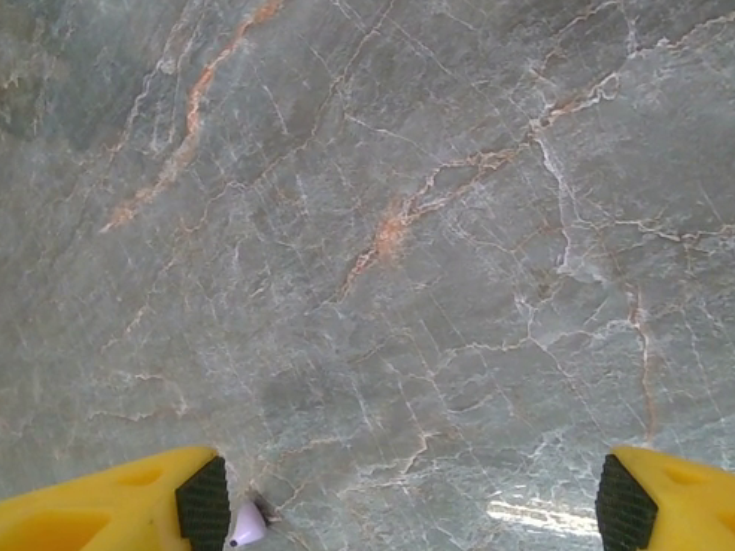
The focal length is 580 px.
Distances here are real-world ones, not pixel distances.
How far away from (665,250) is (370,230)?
0.097 metres

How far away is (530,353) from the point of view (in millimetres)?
177

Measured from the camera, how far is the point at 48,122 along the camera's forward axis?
0.331 m

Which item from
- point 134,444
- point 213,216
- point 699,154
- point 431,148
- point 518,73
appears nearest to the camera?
point 699,154

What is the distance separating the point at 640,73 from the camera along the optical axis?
14.4 centimetres

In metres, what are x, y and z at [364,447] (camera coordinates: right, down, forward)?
(-0.001, 0.065, 0.225)

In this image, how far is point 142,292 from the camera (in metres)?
0.300

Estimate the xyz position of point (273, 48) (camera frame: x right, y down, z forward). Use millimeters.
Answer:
(-35, -86, 220)

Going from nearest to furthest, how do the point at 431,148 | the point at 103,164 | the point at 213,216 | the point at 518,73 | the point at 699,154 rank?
1. the point at 699,154
2. the point at 518,73
3. the point at 431,148
4. the point at 213,216
5. the point at 103,164

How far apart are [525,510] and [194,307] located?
0.170m

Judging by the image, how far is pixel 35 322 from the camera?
0.379 metres

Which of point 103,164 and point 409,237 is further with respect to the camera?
point 103,164

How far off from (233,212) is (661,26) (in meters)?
0.174

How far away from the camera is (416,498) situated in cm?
21.3

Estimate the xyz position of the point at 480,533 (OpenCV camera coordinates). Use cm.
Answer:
(3.9, 8.8, 19.9)

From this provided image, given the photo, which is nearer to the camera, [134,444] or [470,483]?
[470,483]

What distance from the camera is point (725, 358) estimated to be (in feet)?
0.469

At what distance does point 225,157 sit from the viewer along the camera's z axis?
247 millimetres

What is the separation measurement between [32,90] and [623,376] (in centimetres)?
34.2

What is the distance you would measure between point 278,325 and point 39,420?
24.6 centimetres

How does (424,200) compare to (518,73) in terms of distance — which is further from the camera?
(424,200)

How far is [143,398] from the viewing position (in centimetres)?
31.5

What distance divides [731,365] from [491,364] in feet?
0.225
